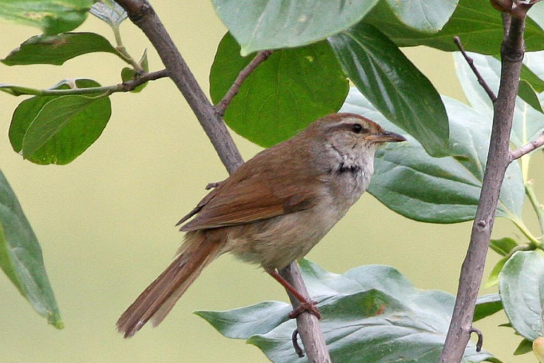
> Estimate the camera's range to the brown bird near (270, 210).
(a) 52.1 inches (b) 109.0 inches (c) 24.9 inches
(c)
